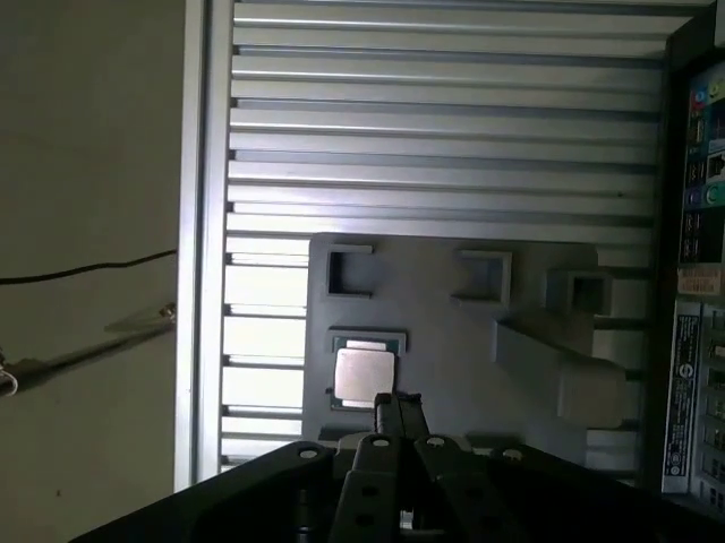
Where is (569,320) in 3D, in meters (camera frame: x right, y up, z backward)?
(0.155, -0.033, -0.336)

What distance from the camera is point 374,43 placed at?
1.102ft

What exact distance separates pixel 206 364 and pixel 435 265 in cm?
19.2

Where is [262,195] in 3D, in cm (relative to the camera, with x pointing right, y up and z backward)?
(-7.7, 6.2, -34.1)

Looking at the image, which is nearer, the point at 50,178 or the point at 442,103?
the point at 442,103

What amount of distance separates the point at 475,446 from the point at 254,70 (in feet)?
1.09

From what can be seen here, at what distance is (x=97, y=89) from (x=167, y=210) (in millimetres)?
363

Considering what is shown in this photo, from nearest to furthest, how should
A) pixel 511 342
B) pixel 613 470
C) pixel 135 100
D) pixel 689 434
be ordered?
pixel 511 342, pixel 689 434, pixel 613 470, pixel 135 100

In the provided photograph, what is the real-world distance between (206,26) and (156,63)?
38.38 inches

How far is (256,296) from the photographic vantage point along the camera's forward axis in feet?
1.13

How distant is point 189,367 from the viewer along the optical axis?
1.132 ft

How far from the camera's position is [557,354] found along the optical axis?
0.713 ft

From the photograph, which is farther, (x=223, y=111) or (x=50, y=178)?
(x=50, y=178)

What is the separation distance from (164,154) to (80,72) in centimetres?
30.5

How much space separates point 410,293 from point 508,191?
0.11 meters

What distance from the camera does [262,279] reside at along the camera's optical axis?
34.4 cm

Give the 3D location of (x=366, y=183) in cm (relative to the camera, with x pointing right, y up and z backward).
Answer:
(0.2, 7.1, -34.0)

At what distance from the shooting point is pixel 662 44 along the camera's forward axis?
0.33 metres

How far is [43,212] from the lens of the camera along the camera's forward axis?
3.814 ft

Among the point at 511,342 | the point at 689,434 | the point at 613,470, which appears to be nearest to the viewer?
the point at 511,342

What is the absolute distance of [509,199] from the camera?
338mm

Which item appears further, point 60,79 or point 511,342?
point 60,79

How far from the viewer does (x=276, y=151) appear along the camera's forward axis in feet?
1.12
